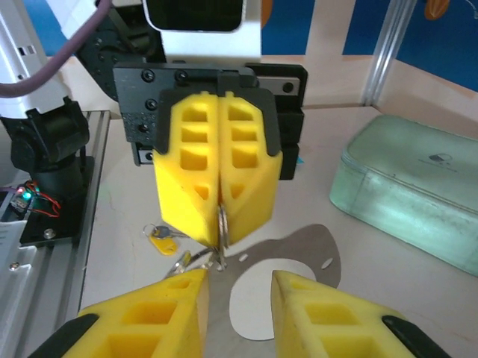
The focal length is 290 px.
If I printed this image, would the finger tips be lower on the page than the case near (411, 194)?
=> yes
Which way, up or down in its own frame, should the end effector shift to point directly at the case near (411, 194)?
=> down
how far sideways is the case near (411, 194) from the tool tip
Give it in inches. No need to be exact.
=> 9 in to the right
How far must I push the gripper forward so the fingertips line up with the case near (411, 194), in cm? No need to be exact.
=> approx. 27 cm
